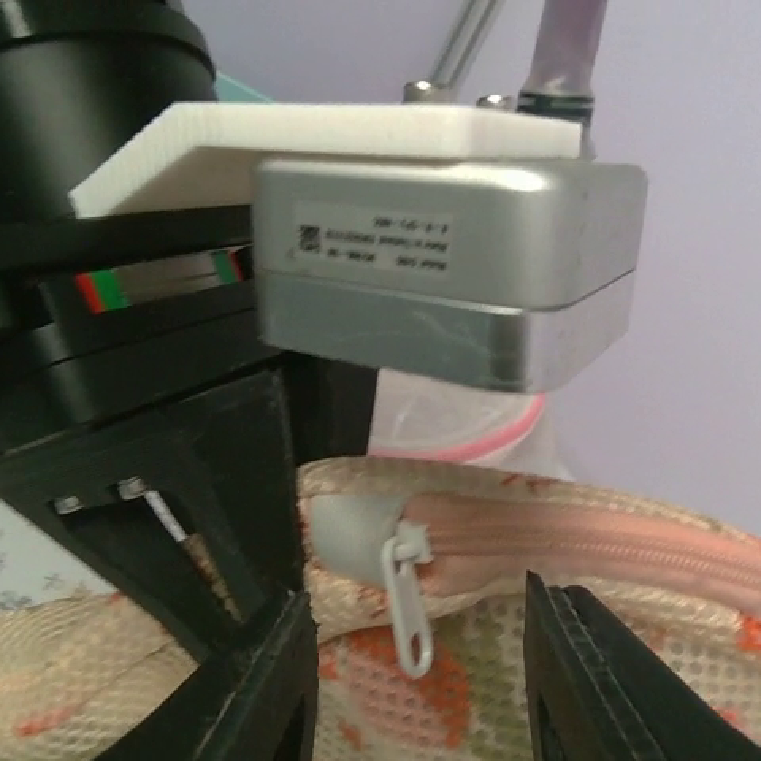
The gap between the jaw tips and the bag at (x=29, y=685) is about 12.3 cm.
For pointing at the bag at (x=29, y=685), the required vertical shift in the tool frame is down.
